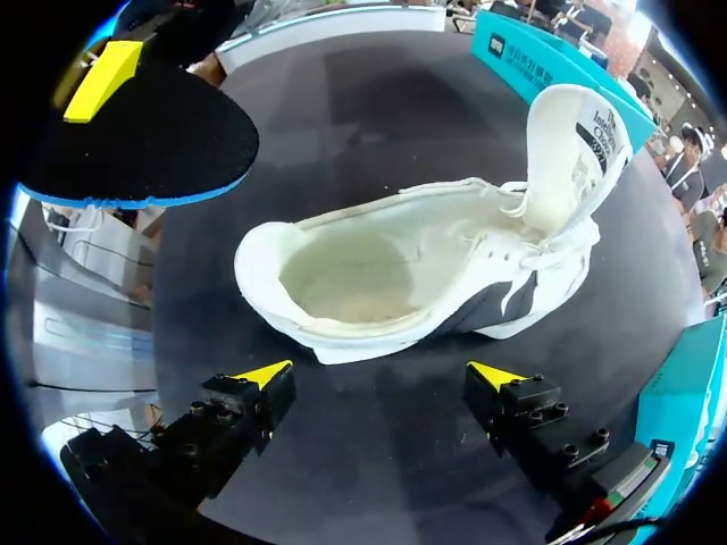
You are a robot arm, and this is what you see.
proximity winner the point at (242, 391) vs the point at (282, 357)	The point at (242, 391)
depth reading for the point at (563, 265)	142 mm
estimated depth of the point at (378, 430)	176 mm
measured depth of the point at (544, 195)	104 mm
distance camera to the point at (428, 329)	115 mm
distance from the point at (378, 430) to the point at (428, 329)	125 mm
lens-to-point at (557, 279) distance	145 mm
